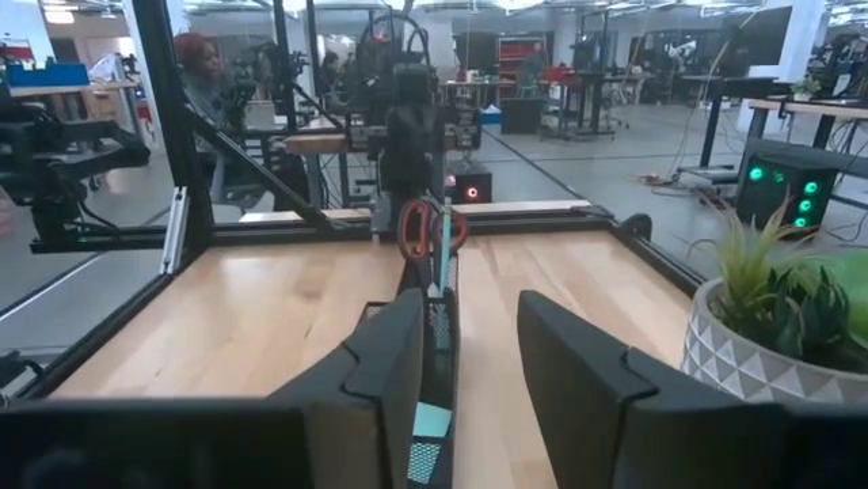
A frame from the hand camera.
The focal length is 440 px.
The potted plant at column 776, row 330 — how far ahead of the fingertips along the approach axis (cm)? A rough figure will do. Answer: 13
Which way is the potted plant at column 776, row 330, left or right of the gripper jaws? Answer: right
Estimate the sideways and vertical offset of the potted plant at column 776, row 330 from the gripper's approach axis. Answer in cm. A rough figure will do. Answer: right by 19 / down by 8
